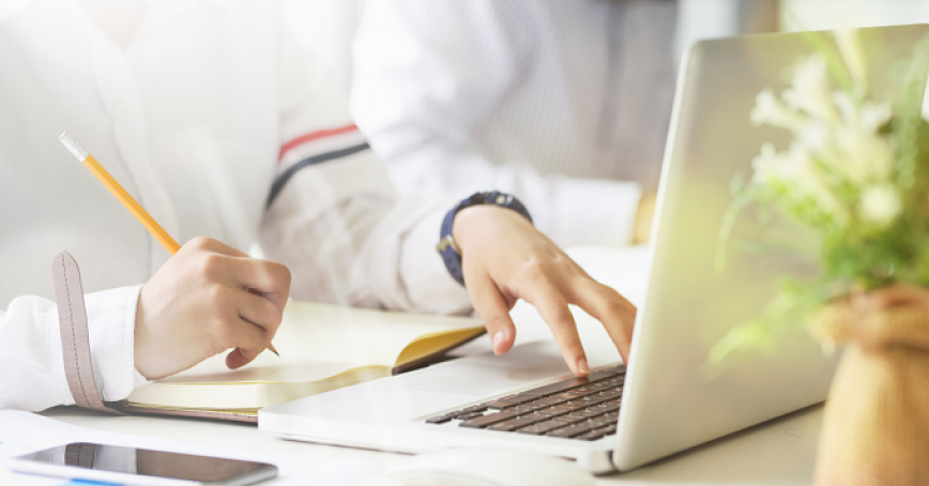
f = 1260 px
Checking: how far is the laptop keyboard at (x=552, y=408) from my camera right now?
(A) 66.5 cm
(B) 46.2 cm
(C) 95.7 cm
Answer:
(A)
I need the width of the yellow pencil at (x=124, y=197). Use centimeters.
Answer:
0.7 cm
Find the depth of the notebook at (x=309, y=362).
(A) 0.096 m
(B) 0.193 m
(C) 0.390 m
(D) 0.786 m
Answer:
(D)
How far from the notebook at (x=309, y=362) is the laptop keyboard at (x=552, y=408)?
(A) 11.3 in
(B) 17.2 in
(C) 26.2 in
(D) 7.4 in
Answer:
(D)
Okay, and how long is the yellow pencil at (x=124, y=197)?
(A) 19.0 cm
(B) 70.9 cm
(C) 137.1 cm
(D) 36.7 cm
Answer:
(A)
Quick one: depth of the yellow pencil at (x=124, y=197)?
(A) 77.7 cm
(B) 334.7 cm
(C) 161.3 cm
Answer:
(A)
